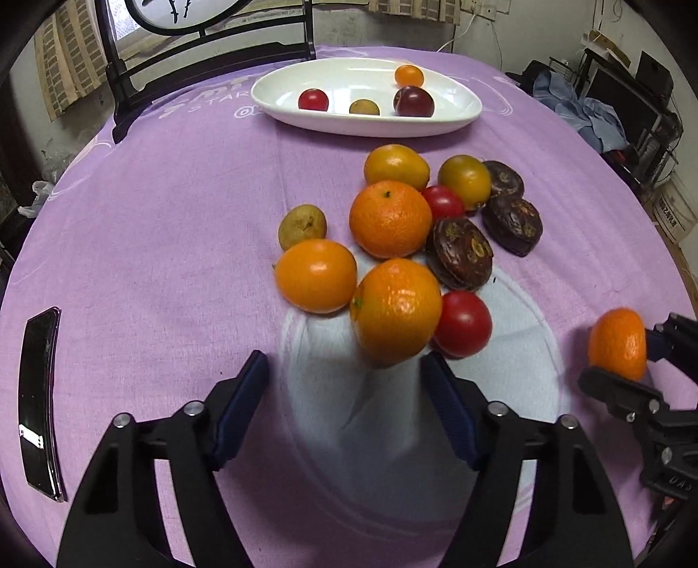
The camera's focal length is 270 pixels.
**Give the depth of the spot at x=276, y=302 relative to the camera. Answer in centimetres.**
13.4 centimetres.

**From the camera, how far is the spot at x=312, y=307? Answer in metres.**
0.120 metres.

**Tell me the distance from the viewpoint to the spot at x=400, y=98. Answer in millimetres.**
199 millimetres.

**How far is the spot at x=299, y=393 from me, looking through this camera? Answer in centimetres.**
11.3 centimetres.

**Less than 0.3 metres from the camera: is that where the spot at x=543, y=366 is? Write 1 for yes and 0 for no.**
1

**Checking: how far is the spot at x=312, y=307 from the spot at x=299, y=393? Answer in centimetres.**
3.9 centimetres.

